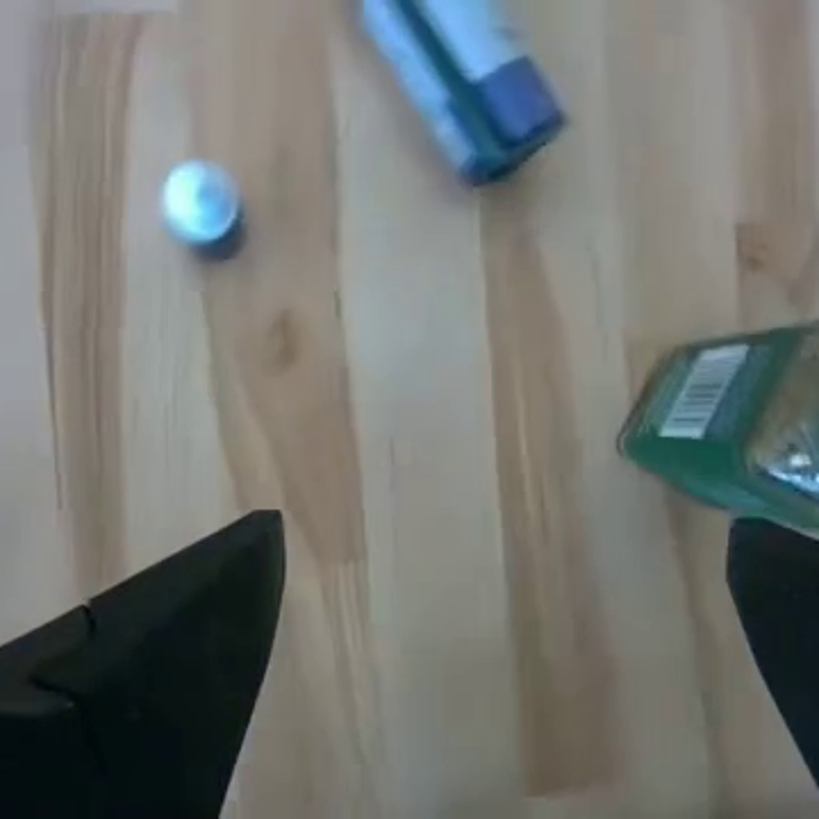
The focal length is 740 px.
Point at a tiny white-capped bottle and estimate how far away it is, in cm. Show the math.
Position in the image: (201, 205)
Endpoints: (162, 210), (242, 210)
Size in pixels = 242 - 162 = 80 px
True size ~ 2.0 cm
Distance = focal length * true size / size in pixels = 740 * 2.0 / 80 = 18.5 cm
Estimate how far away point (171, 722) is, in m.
0.073
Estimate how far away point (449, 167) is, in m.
0.235
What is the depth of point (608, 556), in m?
0.247
